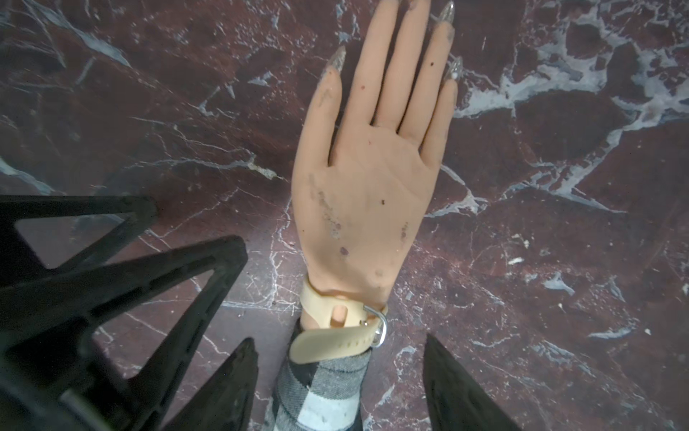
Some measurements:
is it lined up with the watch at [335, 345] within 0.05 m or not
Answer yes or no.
yes
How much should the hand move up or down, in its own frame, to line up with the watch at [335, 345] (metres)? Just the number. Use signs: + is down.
0.029
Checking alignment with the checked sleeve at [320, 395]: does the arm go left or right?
left
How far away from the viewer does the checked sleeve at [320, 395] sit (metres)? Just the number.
0.141
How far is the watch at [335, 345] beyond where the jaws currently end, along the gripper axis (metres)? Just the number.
0.023
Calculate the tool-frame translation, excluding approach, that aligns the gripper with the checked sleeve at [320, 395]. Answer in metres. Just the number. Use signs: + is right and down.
[-0.011, 0.064]
